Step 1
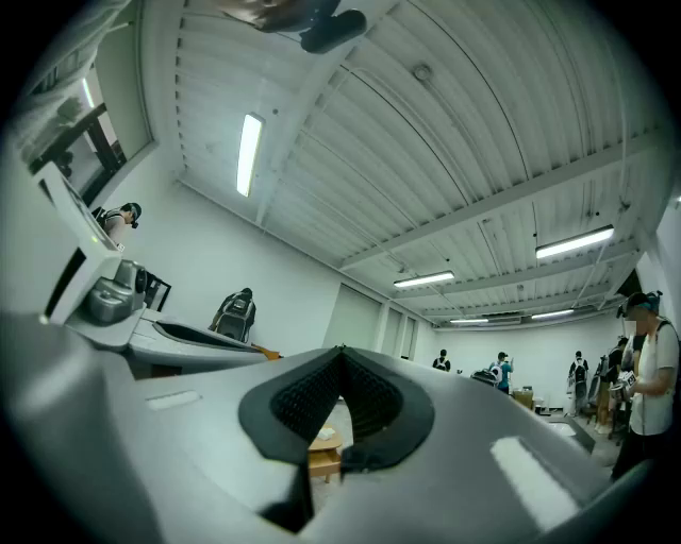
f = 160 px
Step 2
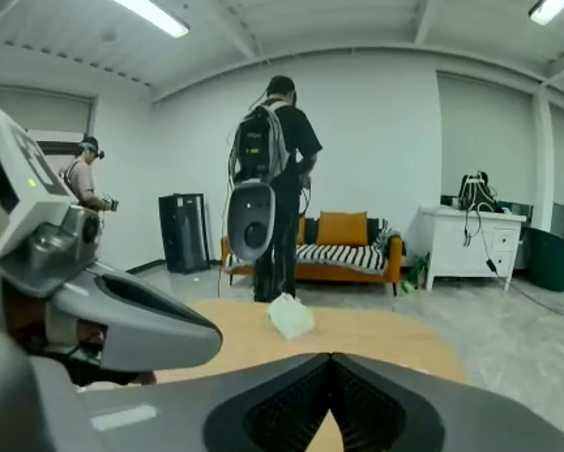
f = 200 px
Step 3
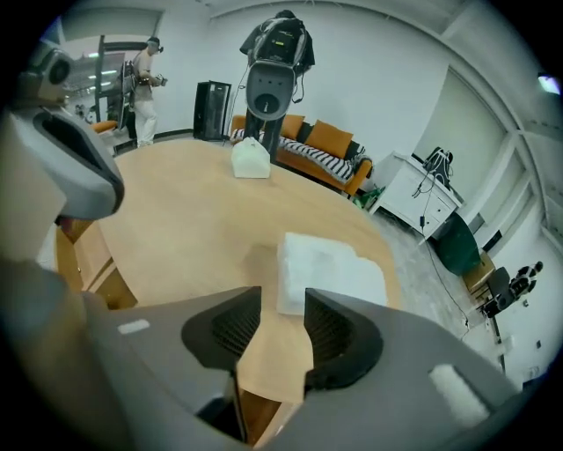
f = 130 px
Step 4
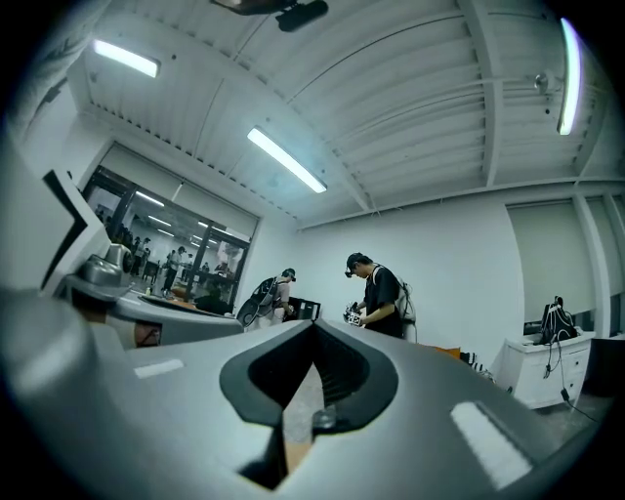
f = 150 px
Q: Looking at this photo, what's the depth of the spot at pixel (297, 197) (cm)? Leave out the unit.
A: 282
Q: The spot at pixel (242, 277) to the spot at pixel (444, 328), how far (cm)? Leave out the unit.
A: 345
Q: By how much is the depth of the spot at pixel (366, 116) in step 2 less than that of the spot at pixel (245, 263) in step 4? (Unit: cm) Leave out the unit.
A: 105
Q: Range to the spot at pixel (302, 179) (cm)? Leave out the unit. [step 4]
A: 181
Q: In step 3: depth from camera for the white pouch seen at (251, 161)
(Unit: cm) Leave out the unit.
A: 31
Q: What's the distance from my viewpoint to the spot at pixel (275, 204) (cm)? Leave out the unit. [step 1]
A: 241
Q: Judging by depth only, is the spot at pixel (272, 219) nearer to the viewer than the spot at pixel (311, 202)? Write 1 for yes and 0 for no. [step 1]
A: 0
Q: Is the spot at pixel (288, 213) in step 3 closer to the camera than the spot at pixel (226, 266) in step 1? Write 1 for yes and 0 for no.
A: 1
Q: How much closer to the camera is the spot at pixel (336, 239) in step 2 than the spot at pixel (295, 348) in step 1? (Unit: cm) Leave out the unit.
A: 87
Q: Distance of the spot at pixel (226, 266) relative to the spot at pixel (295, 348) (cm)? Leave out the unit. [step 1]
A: 192
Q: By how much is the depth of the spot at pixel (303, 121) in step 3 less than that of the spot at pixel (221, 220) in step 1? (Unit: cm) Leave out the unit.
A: 93
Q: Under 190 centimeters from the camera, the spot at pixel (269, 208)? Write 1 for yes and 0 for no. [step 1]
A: 0
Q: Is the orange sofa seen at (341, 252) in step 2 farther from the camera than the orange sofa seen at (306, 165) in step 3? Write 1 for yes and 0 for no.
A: 1
